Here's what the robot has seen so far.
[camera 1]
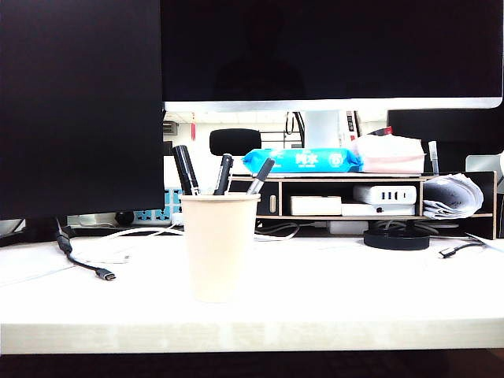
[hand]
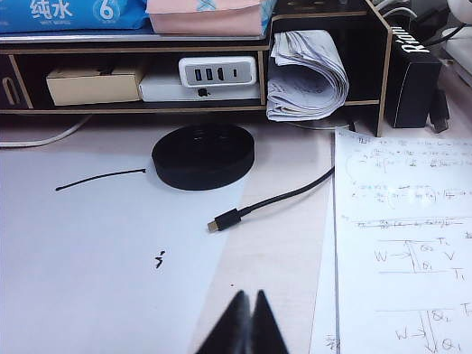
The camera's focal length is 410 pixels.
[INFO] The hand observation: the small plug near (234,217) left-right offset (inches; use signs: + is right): -1.7
